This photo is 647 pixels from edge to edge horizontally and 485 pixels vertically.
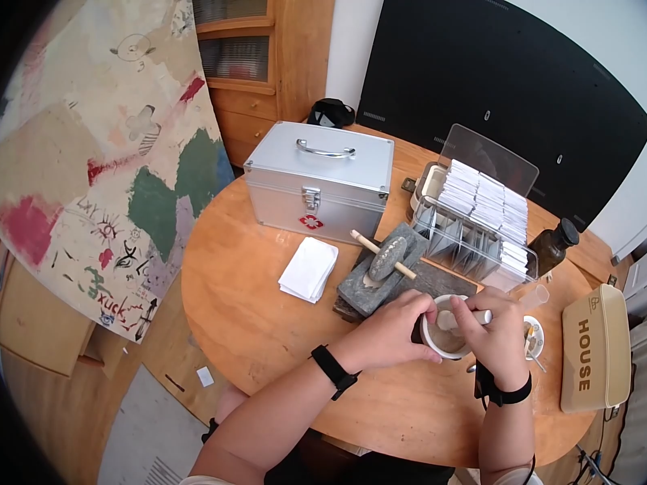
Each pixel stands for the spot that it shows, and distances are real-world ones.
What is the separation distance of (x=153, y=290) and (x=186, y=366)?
39.6cm

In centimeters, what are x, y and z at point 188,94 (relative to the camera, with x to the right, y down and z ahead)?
(-61.0, -62.7, 82.0)

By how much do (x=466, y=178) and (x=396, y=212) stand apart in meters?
0.18

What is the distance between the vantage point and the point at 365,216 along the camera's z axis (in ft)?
1.31

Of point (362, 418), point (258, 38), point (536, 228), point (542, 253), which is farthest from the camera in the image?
point (536, 228)

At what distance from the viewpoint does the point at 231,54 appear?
849 mm

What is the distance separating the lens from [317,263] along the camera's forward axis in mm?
405

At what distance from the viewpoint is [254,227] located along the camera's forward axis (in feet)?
1.65

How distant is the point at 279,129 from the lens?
0.42 m

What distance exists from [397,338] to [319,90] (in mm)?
1236

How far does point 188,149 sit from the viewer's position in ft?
3.22

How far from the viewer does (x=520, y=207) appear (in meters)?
0.43

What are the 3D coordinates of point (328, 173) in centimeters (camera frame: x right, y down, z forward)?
(0.7, -10.4, 36.7)

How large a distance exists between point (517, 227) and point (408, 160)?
0.63m

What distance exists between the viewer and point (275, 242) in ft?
1.58

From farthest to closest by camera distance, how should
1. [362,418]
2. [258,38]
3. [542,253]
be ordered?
1. [258,38]
2. [542,253]
3. [362,418]

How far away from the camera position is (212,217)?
0.52m

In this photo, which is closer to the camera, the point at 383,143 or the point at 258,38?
the point at 383,143

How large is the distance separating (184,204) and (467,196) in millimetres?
1193

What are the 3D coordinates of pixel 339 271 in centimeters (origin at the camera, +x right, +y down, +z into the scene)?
(2.8, 5.2, 44.5)

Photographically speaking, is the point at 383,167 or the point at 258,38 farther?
the point at 258,38

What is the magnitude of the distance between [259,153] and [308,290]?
0.24 m
